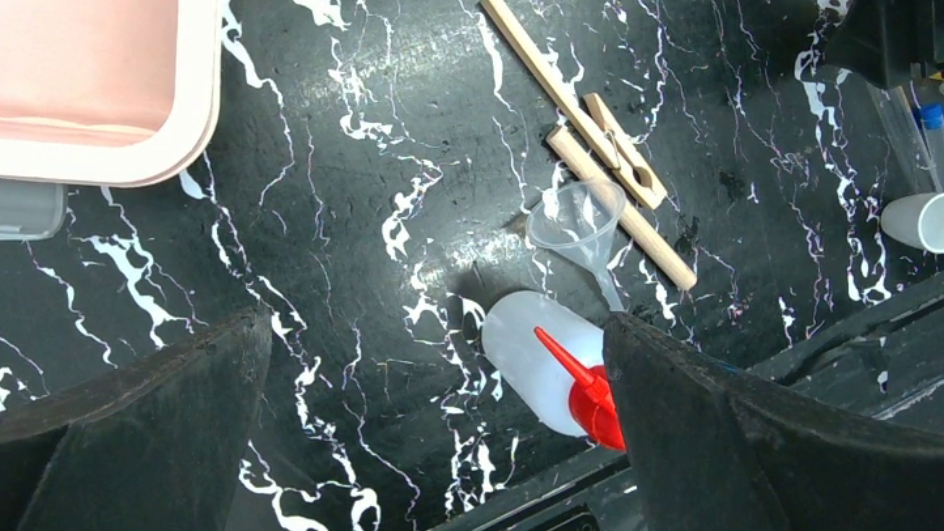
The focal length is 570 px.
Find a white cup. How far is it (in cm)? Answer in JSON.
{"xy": [925, 219], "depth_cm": 40.8}
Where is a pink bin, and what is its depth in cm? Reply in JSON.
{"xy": [59, 35], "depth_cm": 29.8}
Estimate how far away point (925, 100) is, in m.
0.435
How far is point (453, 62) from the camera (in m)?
0.350
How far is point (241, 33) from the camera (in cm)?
32.1
